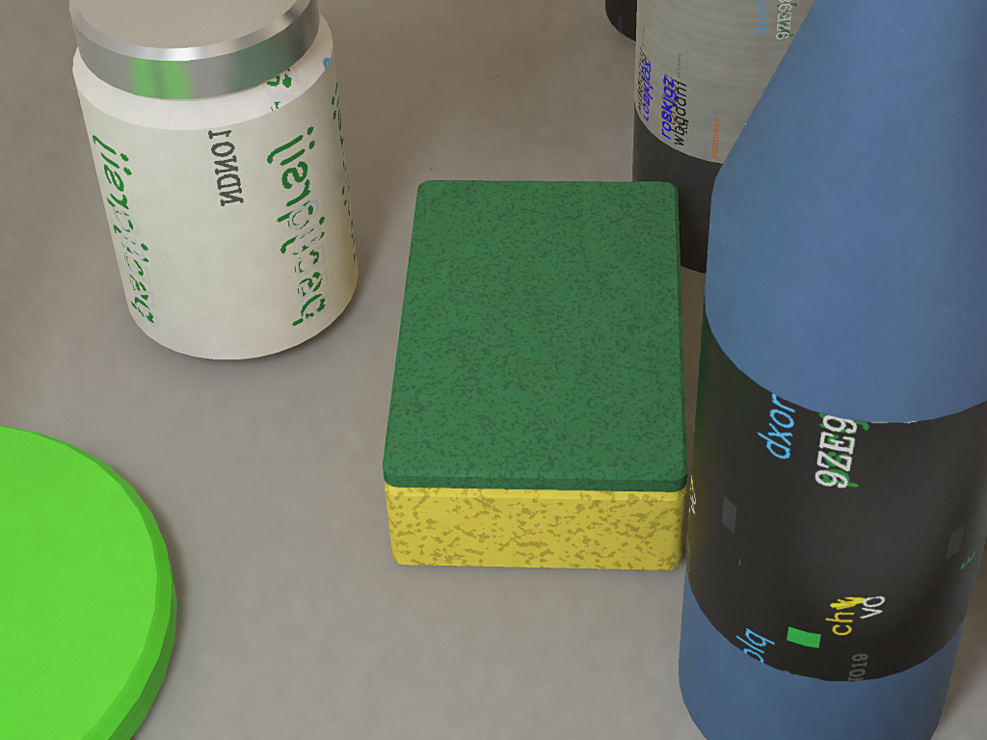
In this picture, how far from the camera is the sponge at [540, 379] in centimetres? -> Estimated at 43.0 cm.
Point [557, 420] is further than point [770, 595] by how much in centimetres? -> 7.2 cm, approximately.
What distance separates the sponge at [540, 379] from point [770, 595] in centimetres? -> I'd say 10.1 cm.
